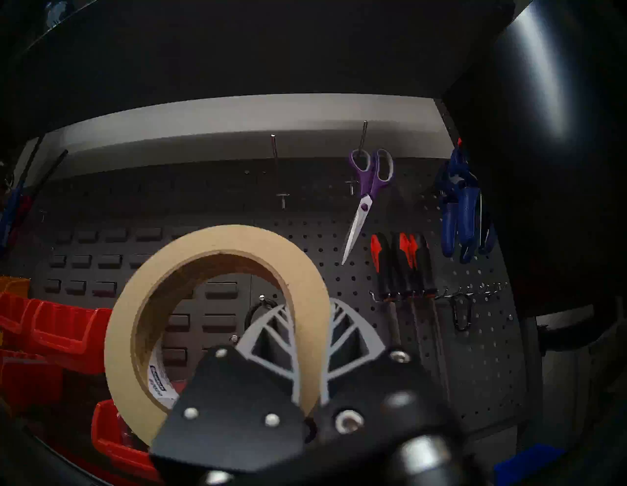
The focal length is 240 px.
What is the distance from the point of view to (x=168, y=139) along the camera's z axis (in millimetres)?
630

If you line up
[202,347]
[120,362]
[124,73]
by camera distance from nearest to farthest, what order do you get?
[120,362] → [202,347] → [124,73]

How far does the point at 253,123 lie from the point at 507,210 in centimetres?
63.4

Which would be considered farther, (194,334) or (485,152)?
(194,334)

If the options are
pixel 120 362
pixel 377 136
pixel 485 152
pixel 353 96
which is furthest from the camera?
pixel 353 96

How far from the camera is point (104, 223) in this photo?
0.413m

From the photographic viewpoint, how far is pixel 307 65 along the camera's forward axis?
17.97 inches

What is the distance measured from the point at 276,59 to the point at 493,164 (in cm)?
43.7

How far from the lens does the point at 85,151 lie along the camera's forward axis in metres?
0.623

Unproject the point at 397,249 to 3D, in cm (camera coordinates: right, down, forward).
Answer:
(14.0, 1.4, 37.4)

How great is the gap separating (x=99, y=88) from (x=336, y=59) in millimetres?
546

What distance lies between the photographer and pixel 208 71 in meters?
0.453

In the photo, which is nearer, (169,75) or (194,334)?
(194,334)

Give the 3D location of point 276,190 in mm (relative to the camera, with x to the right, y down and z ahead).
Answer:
(-61, -94, 443)

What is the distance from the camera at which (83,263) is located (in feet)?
1.252

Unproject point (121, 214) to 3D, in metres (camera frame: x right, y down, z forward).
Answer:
(-0.363, -0.051, 0.420)

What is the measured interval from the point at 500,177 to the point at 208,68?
55.9 centimetres

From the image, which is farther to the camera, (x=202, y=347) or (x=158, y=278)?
(x=202, y=347)

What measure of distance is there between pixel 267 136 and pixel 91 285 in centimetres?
52.9

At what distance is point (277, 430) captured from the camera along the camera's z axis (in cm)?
5.2

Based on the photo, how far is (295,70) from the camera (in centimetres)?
46.6

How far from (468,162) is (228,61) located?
483 mm

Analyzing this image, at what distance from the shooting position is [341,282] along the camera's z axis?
1.247ft
